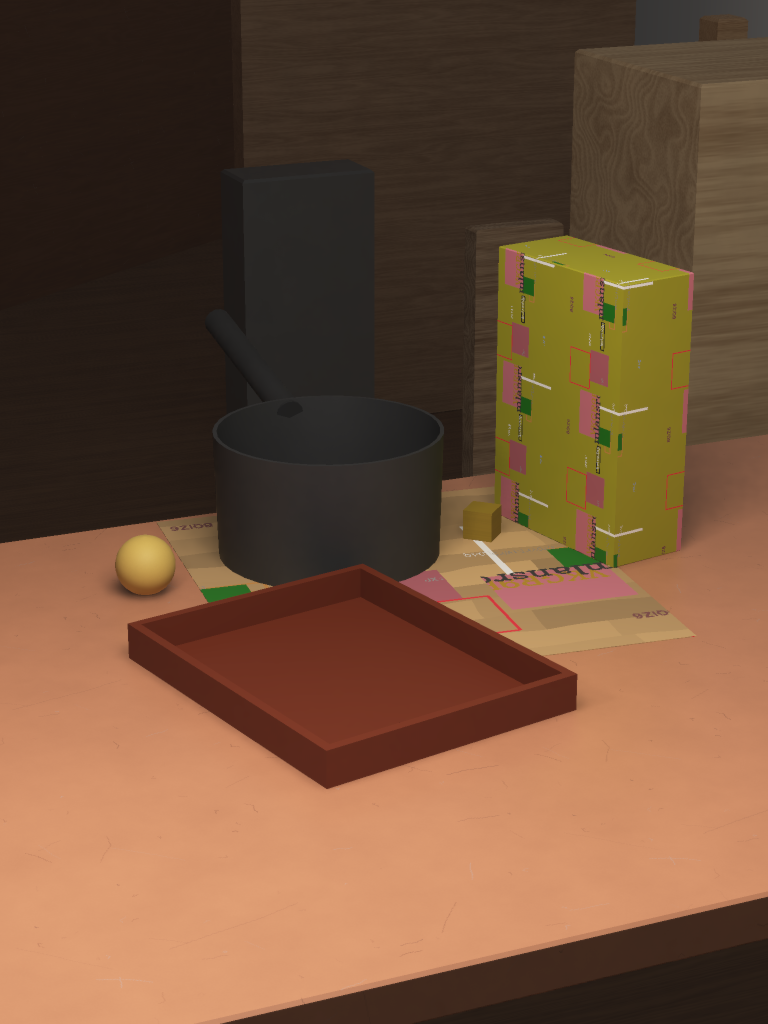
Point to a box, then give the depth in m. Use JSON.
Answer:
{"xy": [592, 397], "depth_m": 1.625}

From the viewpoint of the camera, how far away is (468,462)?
10.892 feet

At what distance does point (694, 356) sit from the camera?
8.913 feet

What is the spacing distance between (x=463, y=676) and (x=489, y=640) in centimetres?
3.0

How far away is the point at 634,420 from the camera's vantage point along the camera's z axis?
5.294 ft

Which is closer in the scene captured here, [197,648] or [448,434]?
[197,648]

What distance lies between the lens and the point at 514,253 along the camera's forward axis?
5.478ft

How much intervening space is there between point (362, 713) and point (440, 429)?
1.026 feet

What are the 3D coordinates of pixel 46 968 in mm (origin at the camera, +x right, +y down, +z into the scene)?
(-169, 229, 1125)

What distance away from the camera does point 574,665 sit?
1.479 m

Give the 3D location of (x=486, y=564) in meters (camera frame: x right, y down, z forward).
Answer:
(0.075, 0.039, 1.651)

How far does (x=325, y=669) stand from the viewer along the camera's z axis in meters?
1.464

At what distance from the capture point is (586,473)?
1648 millimetres

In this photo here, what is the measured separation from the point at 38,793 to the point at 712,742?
407 mm

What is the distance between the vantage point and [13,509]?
4103 millimetres

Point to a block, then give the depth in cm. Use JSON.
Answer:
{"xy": [482, 521], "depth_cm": 169.2}

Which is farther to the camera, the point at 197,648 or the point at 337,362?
the point at 337,362

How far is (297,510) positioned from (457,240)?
3.024 m

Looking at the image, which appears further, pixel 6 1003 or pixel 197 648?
pixel 197 648
